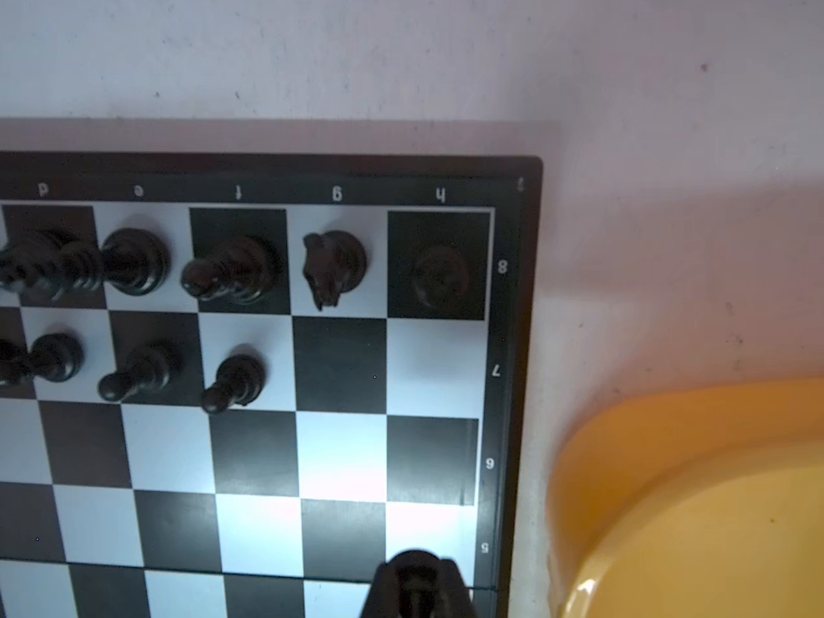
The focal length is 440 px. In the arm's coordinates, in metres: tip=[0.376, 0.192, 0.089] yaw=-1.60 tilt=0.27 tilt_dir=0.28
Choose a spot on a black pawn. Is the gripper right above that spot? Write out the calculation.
Black pawn: pixel (238, 377)
Going straight down, the gripper lands at: (421, 452)
Offset right in the picture: about -0.059 m
Offset up in the picture: about 0.027 m
Picture right, in the arm's axes = (cos(yaw), sin(yaw)) = (cos(-1.60), sin(-1.60)) = (-0.029, -1.000)
Picture up, in the arm's axes = (-sin(yaw), cos(yaw)) = (1.000, -0.029)
Move = offset right * picture right + offset up * picture up = -0.059 * (-0.029, -1.000) + 0.027 * (1.000, -0.029) = (0.029, 0.058) m
Goal = tip + move = (0.376, 0.192) + (0.029, 0.058) = (0.405, 0.250) m
Length of the move = sqrt(0.029^2 + 0.058^2) = 0.065 m
Lined up (within 0.02 m)? 0.065 >= 0.02, so no
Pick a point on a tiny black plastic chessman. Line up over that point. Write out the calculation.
Tiny black plastic chessman: pixel (152, 363)
Going straight down, the gripper lands at: (421, 452)
Offset right in the picture: about -0.088 m
Offset up in the picture: about 0.030 m
Picture right, in the arm's axes = (cos(yaw), sin(yaw)) = (cos(-1.60), sin(-1.60)) = (-0.029, -1.000)
Picture up, in the arm's axes = (-sin(yaw), cos(yaw)) = (1.000, -0.029)
Move = offset right * picture right + offset up * picture up = -0.088 * (-0.029, -1.000) + 0.030 * (1.000, -0.029) = (0.033, 0.087) m
Goal = tip + move = (0.376, 0.192) + (0.033, 0.087) = (0.409, 0.279) m
Length of the move = sqrt(0.033^2 + 0.087^2) = 0.093 m
Lined up before moving (within 0.02 m)? 0.093 >= 0.02, so no
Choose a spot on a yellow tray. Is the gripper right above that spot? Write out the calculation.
Yellow tray: pixel (804, 539)
Going straight down, the gripper lands at: (421, 452)
Offset right in the picture: about 0.143 m
Offset up in the picture: about -0.036 m
Picture right, in the arm's axes = (cos(yaw), sin(yaw)) = (cos(-1.60), sin(-1.60)) = (-0.029, -1.000)
Picture up, in the arm's axes = (-sin(yaw), cos(yaw)) = (1.000, -0.029)
Move = offset right * picture right + offset up * picture up = 0.143 * (-0.029, -1.000) + (-0.036) * (1.000, -0.029) = (-0.040, -0.142) m
Goal = tip + move = (0.376, 0.192) + (-0.040, -0.142) = (0.336, 0.050) m
Length of the move = sqrt((-0.040)^2 + (-0.142)^2) = 0.148 m
Lined up (within 0.02 m)? 0.148 >= 0.02, so no
